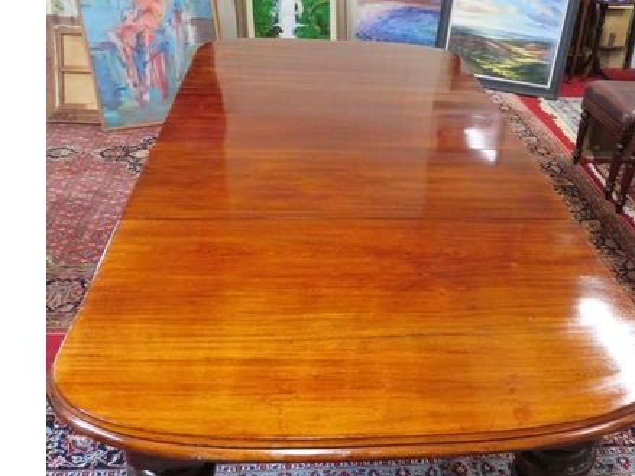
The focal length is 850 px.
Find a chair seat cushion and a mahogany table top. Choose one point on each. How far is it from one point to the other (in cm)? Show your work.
Chair seat cushion: pixel (632, 100), depth ≈ 349.3 cm
Mahogany table top: pixel (347, 274), depth ≈ 210.0 cm
Offset in the image plane ≈ 135.0 cm
Depth offset = 349.3 - 210.0 = 139.3 cm
Total distance = √(offset in the image plane² + depth offset²) = √(135.0² + 139.3²) = 194.0 cm
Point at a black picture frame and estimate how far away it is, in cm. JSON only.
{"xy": [512, 13], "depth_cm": 476.1}
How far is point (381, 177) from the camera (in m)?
2.417
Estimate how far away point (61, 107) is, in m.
4.310
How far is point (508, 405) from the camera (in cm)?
187.5
